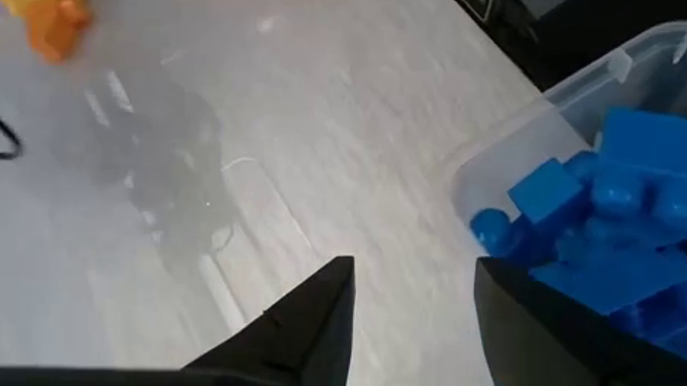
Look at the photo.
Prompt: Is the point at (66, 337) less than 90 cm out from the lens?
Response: yes

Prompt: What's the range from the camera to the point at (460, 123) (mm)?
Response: Around 420 mm.

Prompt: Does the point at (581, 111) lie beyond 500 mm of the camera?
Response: no

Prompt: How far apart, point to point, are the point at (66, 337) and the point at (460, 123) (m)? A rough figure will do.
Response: It comes to 0.40 m.

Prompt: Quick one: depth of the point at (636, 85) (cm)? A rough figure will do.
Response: The point at (636, 85) sits about 28 cm away.

